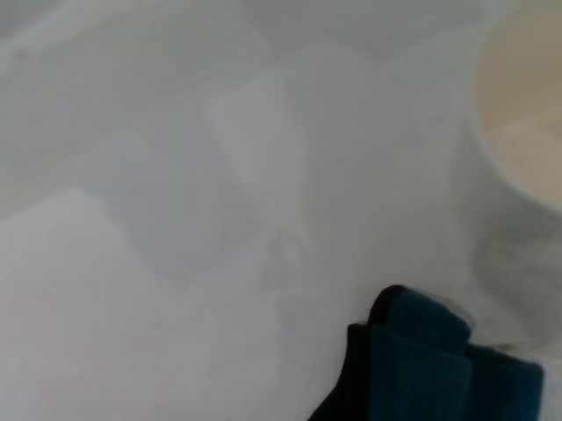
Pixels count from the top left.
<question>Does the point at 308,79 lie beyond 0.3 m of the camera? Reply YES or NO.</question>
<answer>NO</answer>
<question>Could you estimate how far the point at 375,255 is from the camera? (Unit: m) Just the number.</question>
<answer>0.22</answer>
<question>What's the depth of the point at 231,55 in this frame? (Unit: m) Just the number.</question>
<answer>0.24</answer>
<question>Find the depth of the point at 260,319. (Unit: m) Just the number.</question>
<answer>0.22</answer>
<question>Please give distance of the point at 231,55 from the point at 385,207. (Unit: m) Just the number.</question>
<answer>0.10</answer>
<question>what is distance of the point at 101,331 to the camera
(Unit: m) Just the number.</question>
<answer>0.22</answer>
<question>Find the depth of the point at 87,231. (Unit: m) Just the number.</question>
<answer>0.23</answer>
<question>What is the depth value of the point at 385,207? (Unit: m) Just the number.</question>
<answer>0.23</answer>
